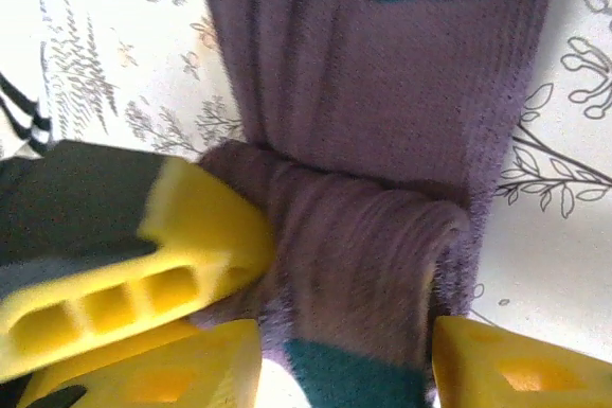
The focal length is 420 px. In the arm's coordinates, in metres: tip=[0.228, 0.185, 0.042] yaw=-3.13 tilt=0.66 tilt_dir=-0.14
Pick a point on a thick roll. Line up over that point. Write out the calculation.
Thick roll: at (360, 265)
Where the gripper would land: (353, 331)
Error right in the picture ≈ -0.001 m
Error up in the picture ≈ 0.015 m
Picture right, in the arm's axes = (cos(yaw), sin(yaw)) = (cos(-3.13), sin(-3.13)) = (-1.000, -0.012)
Picture up, in the arm's axes = (-sin(yaw), cos(yaw)) = (0.012, -1.000)
Move = error right × picture right + error up × picture up = -0.001 × (-1.000, -0.012) + 0.015 × (0.012, -1.000) = (0.001, -0.015) m
Target = tip + move = (0.228, 0.185) + (0.001, -0.015) = (0.229, 0.170) m
Distance to move = √(0.001² + (-0.015)²) = 0.015 m
Lined up before moving (within 0.02 m)? 0.015 < 0.02, so yes
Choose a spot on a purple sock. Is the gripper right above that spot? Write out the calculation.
Purple sock: at (365, 126)
Where the gripper would land: (353, 331)
Error right in the picture ≈ -0.015 m (as if seen from straight overhead; perspective puts the point's pixel right of the landing spot)
Error up in the picture ≈ 0.041 m
Picture right, in the arm's axes = (cos(yaw), sin(yaw)) = (cos(-3.13), sin(-3.13)) = (-1.000, -0.012)
Picture up, in the arm's axes = (-sin(yaw), cos(yaw)) = (0.012, -1.000)
Move = error right × picture right + error up × picture up = -0.015 × (-1.000, -0.012) + 0.041 × (0.012, -1.000) = (0.015, -0.041) m
Target = tip + move = (0.228, 0.185) + (0.015, -0.041) = (0.243, 0.144) m
Distance to move = √(0.015² + (-0.041)²) = 0.044 m
Lined up (within 0.02 m)? 0.044 ≥ 0.02, so no
